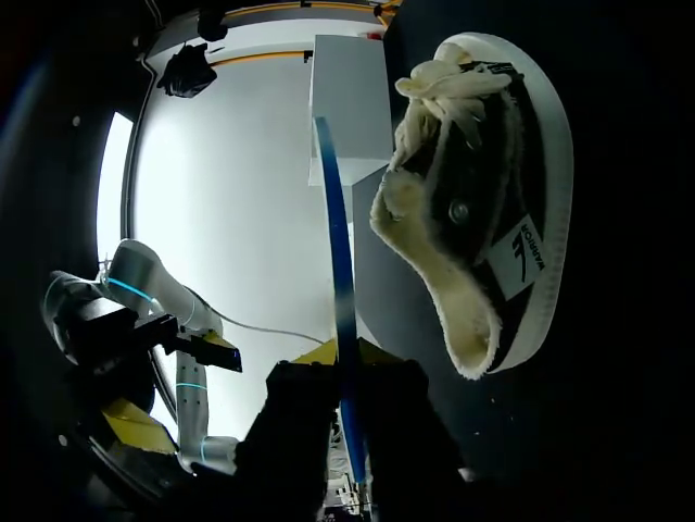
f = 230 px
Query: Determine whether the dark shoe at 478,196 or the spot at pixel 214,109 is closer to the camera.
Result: The dark shoe at 478,196 is closer to the camera.
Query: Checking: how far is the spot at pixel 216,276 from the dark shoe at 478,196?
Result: Around 1.661 m, point to point.
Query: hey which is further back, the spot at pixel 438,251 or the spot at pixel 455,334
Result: The spot at pixel 455,334 is further.
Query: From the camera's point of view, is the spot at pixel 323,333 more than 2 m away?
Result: Nope.
